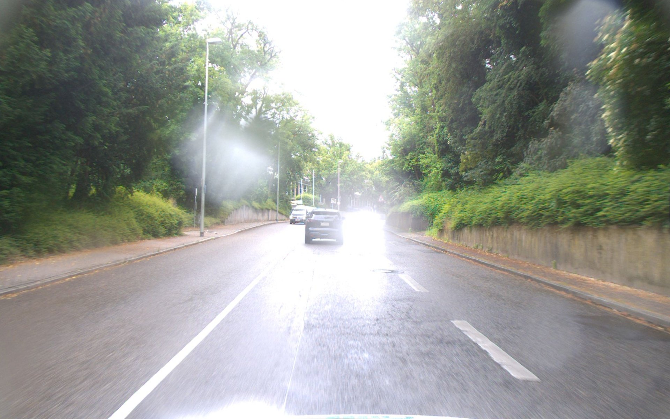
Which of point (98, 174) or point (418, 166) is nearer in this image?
point (98, 174)

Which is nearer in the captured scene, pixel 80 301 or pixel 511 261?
pixel 80 301

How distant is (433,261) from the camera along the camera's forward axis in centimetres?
1842

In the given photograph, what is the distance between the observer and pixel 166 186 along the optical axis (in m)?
40.0

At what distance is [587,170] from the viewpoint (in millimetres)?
15089

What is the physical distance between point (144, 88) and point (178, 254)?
607cm

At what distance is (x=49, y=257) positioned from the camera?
1644 centimetres

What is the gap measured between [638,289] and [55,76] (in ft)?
45.5

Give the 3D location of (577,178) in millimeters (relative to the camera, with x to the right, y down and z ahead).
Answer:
(6074, -684, 14466)

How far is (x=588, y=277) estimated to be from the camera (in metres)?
13.4

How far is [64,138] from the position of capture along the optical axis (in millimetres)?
15527

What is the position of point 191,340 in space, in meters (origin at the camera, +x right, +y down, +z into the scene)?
(-1.79, 1.54, 6.75)

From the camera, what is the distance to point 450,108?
25.4 m

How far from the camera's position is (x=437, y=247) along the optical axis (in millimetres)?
26161

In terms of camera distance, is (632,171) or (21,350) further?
(632,171)

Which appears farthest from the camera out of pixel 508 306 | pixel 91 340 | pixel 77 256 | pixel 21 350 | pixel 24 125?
pixel 77 256

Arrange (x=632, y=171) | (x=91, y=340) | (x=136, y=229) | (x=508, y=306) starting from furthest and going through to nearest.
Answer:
(x=136, y=229)
(x=632, y=171)
(x=508, y=306)
(x=91, y=340)

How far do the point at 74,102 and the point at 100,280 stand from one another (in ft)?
19.0

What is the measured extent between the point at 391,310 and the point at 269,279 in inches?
180

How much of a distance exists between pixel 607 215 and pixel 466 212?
11.7 metres

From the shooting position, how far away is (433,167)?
44581 millimetres

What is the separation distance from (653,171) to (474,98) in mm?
12229

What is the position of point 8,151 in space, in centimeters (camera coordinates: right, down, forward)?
(-815, -127, 1382)
